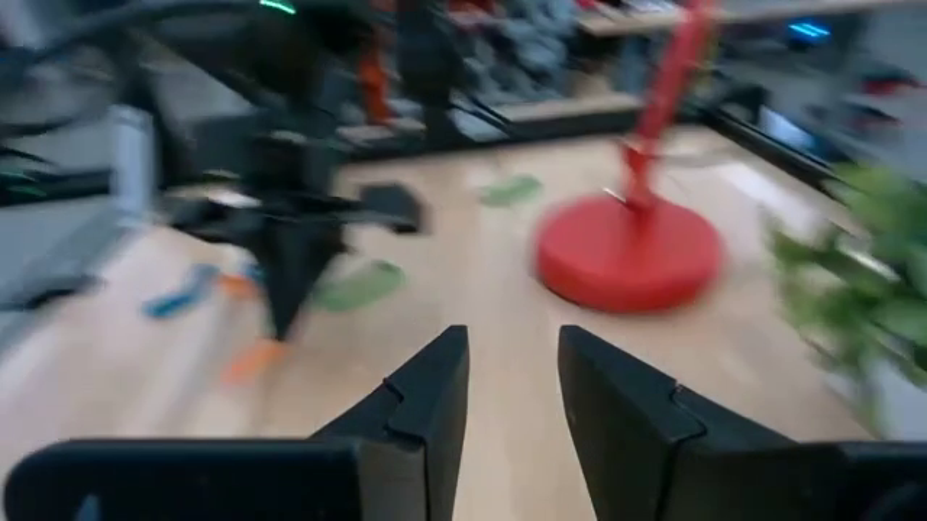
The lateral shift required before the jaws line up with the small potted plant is 156 mm right.
